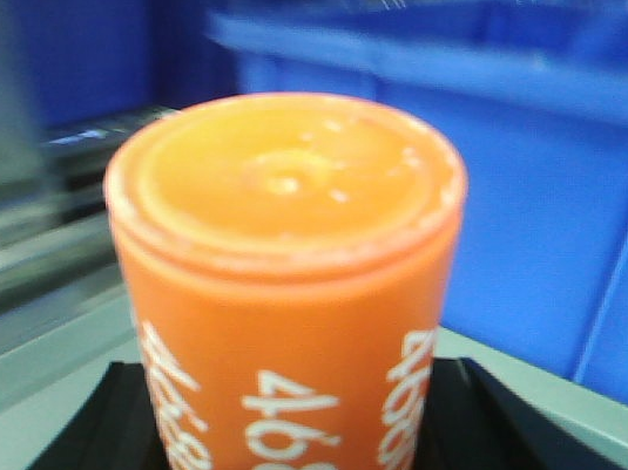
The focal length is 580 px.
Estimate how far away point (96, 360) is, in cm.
32.3
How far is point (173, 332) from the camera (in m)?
0.068
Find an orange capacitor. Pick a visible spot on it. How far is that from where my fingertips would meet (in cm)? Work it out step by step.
Where the fingertips would meet: pixel (283, 385), depth ≈ 12.0 cm
Orange capacitor: pixel (284, 273), depth ≈ 6.1 cm
Ahead = object depth - fingertip depth = 6.1 - 12.0 = -5.9 cm
Right of the fingertips ≈ 0.0 cm
Down from the fingertips ≈ -2.7 cm
Straight-line distance = sqrt(ahead^2 + right^2 + down^2) = sqrt((-5.9)^2 + 0.0^2 + (-2.7)^2) = 6.5 cm
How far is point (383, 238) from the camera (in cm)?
6.3
